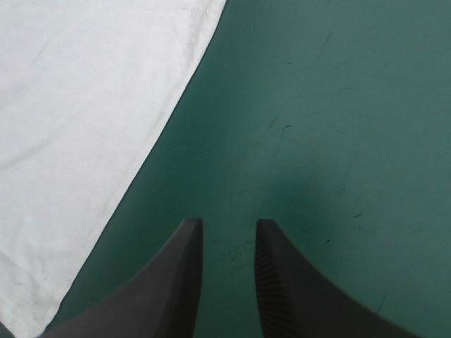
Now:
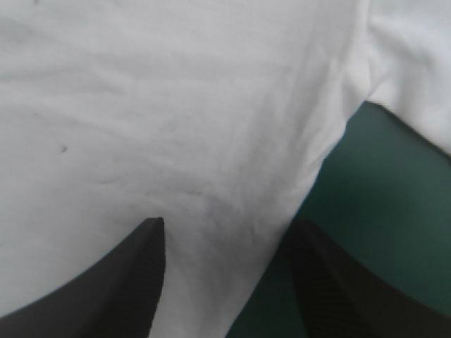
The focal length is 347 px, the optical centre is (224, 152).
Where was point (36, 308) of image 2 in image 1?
on the gripper
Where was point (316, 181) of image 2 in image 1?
out of view
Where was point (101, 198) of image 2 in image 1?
[150, 16]
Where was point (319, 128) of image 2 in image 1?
out of view
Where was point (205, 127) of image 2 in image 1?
out of view
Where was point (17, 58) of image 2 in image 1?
out of view
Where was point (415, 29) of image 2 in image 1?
out of view
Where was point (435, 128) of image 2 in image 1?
out of view
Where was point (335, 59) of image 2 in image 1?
out of view
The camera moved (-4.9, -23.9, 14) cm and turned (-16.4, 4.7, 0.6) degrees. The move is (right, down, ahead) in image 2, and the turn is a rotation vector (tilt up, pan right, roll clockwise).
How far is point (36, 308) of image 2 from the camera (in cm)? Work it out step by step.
In image 1: it moves with the camera, so can't triangulate
Depth ~ 6.8 cm
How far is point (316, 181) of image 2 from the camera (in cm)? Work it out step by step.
In image 1: out of view, so can't triangulate
Depth ~ 12.9 cm
